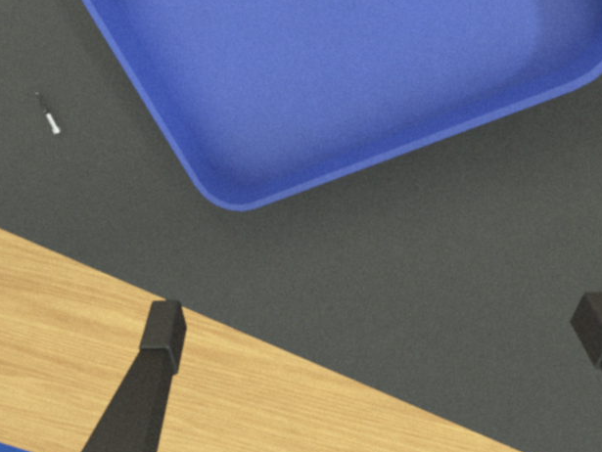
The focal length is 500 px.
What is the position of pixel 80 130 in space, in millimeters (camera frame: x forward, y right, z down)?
(303, -135, -59)

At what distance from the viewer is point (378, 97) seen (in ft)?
0.837

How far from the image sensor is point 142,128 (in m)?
0.294

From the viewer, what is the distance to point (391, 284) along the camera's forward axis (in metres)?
0.314

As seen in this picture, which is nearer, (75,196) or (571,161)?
(571,161)

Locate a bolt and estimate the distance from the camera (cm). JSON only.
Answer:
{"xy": [48, 114], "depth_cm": 29.8}

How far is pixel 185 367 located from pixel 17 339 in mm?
154

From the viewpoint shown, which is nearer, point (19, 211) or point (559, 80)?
point (559, 80)

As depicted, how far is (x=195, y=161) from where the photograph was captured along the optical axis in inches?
10.89

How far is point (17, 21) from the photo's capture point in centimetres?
27.6

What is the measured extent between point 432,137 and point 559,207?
0.087 meters

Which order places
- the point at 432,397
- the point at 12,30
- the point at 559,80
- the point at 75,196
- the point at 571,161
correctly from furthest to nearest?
the point at 432,397 > the point at 75,196 > the point at 12,30 > the point at 571,161 > the point at 559,80

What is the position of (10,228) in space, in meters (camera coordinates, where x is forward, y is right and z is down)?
(0.356, -0.210, 0.002)

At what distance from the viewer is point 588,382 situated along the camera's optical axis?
32.1cm

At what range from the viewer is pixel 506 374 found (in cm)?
33.1

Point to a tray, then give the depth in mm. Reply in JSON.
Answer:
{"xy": [345, 59], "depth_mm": 249}

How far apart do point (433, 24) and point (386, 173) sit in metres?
0.079

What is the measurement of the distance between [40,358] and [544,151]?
416mm

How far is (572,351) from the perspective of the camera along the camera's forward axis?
312mm
